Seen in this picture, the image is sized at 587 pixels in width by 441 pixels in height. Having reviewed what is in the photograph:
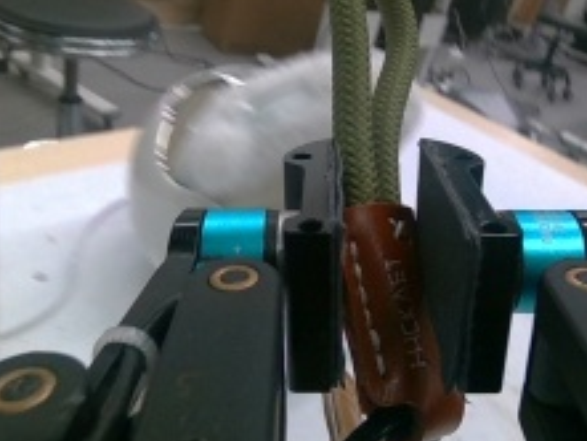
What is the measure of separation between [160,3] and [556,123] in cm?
210.1

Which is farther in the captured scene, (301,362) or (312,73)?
(312,73)

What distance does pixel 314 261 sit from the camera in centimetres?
8.0

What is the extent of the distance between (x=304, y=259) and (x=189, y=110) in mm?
215

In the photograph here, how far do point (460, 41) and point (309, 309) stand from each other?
401.5 centimetres

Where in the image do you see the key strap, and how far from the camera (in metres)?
(399, 312), 0.099 metres

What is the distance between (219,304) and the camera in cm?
6.9

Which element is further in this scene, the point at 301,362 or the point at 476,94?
the point at 476,94

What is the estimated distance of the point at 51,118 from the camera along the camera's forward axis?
5.823 feet

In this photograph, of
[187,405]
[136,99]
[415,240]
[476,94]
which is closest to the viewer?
[187,405]

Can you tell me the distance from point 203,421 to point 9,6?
3.834 ft

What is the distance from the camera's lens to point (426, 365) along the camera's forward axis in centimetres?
9.6

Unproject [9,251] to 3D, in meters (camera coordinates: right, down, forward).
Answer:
(-0.154, 0.016, 0.324)

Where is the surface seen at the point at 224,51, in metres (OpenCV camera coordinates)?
(-0.325, -0.802, 2.718)

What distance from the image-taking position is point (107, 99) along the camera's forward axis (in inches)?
78.23

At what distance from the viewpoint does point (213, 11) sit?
2.744 m

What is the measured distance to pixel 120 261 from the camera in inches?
12.59

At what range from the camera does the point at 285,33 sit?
277.6cm
